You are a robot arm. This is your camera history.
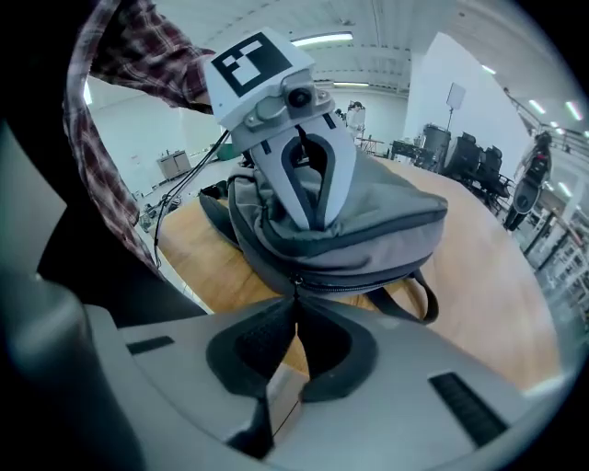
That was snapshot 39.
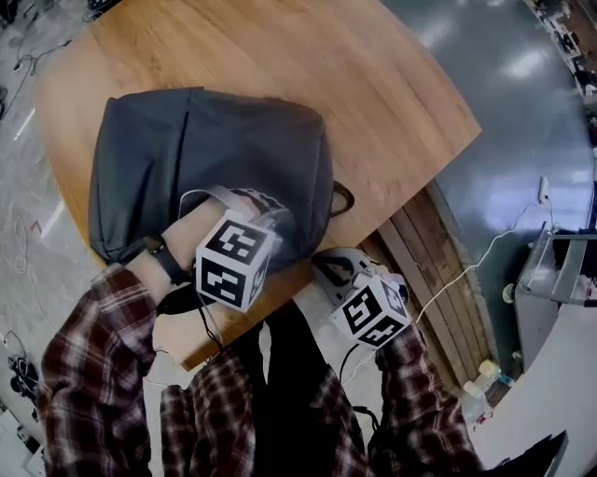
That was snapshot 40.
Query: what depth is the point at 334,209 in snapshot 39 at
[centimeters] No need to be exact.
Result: approx. 13 cm
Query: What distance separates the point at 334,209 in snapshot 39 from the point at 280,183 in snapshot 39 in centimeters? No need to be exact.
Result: approx. 6 cm
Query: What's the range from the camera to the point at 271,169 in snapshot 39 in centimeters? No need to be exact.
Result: approx. 13 cm
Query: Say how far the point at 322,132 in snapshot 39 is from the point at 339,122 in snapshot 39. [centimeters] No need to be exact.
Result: approx. 2 cm
